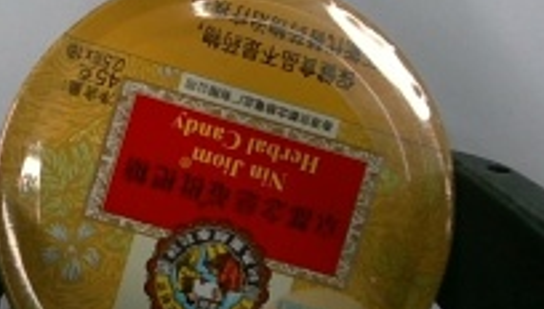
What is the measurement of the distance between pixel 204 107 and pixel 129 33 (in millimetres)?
15

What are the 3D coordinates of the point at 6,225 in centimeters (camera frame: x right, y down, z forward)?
(-3.3, 0.9, 6.7)

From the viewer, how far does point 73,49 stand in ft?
0.259

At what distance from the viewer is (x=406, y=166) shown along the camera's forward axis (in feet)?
0.307

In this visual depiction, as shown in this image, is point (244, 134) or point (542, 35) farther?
point (542, 35)

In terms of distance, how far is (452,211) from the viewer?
0.087 meters

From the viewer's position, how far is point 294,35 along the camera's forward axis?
8.8 cm

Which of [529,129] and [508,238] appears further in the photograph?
[529,129]

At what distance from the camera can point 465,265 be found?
0.091m

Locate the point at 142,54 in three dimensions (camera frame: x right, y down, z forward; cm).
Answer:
(-1.9, -1.4, 8.2)

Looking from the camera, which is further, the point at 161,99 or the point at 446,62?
the point at 446,62

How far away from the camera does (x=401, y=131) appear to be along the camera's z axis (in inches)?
3.66

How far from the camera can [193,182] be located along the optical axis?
3.32 inches

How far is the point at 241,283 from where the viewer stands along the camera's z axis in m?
0.087

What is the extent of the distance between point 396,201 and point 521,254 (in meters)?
0.019

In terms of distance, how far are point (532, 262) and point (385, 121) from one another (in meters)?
0.027

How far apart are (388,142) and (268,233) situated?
0.075 feet

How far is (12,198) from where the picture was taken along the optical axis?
0.237ft

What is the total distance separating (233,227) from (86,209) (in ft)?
0.071

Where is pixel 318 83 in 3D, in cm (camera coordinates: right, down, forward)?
(0.6, -1.1, 8.9)
